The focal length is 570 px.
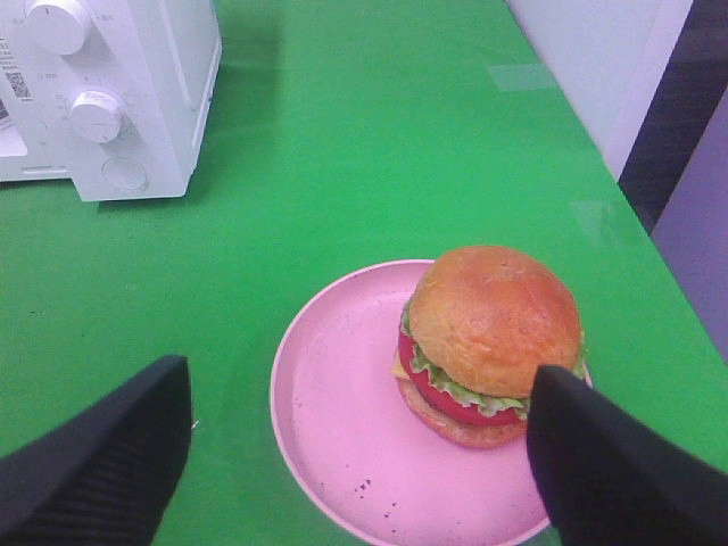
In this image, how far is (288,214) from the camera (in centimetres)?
51.4

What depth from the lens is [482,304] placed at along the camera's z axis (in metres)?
0.284

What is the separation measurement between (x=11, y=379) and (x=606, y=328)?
0.425 metres

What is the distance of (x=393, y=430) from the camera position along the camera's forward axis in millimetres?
361

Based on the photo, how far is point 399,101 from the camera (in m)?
0.638

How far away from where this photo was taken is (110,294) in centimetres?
45.3

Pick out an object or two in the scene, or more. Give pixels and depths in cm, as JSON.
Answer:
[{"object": "pink plate", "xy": [342, 432], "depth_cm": 35.9}]

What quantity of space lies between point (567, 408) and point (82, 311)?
425 millimetres

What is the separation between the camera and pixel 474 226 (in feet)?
1.635

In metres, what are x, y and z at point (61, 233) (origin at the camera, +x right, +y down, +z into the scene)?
(-0.265, -0.016, 0.502)

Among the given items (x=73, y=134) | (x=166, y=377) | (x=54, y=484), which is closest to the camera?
(x=54, y=484)

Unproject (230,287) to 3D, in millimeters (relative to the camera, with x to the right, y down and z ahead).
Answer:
(-107, 28, 454)

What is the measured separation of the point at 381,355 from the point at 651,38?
35.8 centimetres

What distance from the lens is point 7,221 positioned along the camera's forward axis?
1.688 feet

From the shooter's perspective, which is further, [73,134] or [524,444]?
[73,134]

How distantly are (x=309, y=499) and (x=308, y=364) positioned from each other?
3.45 inches

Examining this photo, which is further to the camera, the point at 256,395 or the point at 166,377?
the point at 256,395

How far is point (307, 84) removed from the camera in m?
0.665
